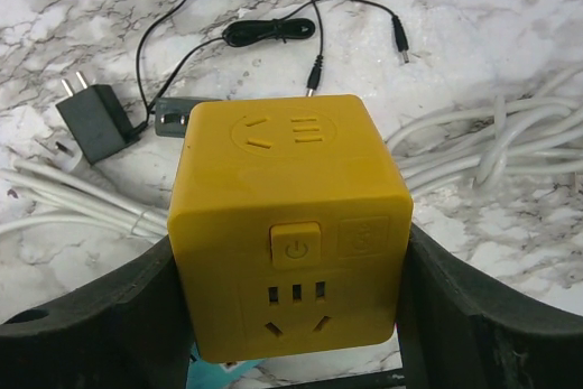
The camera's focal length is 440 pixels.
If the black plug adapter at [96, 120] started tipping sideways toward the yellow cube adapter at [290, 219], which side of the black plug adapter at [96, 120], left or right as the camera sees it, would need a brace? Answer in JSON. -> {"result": "right"}
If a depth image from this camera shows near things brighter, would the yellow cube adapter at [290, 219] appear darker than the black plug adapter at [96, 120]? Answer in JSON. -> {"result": "no"}
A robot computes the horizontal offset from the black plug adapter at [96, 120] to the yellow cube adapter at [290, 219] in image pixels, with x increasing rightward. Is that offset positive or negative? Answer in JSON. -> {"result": "positive"}
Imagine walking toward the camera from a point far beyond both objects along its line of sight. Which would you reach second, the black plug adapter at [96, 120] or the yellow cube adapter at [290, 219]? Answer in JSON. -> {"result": "the yellow cube adapter"}
